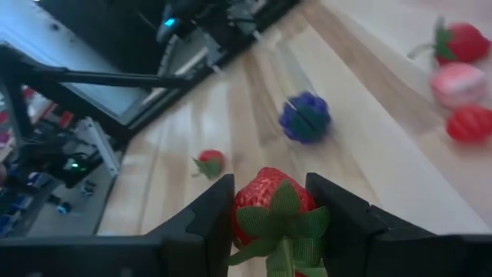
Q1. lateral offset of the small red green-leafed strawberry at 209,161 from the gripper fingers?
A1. 2.3in left, approximately.

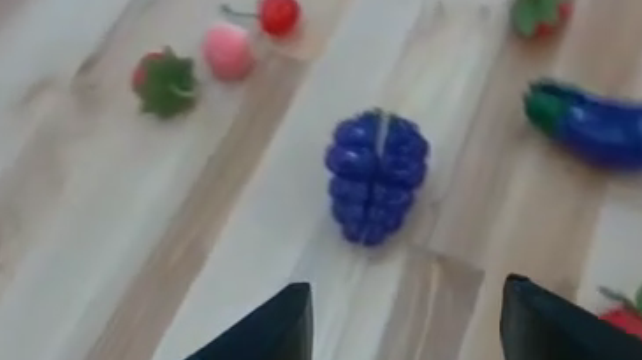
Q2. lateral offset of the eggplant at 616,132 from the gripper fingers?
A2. 4.7in right, approximately.

